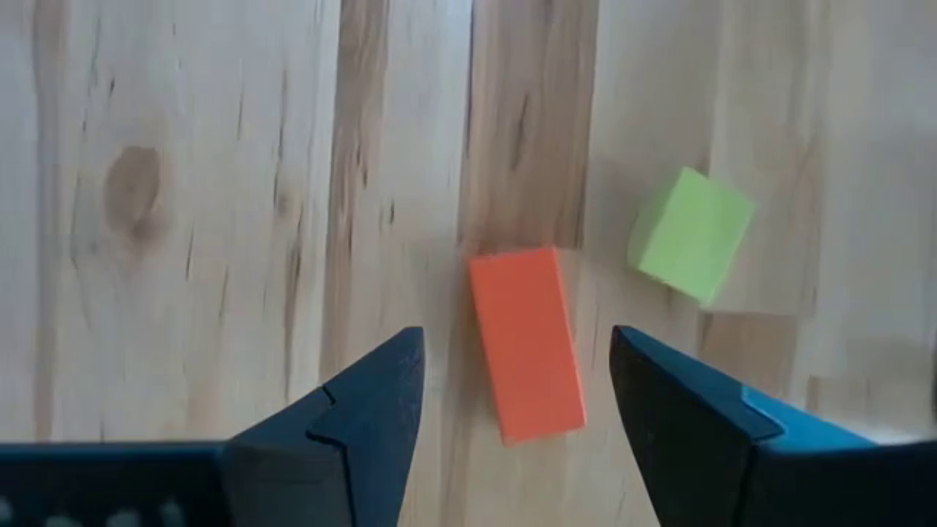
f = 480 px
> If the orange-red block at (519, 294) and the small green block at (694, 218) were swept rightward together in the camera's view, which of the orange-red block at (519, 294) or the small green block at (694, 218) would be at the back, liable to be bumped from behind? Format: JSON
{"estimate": "the orange-red block"}
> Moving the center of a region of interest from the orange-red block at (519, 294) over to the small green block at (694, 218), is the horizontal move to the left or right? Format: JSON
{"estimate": "right"}
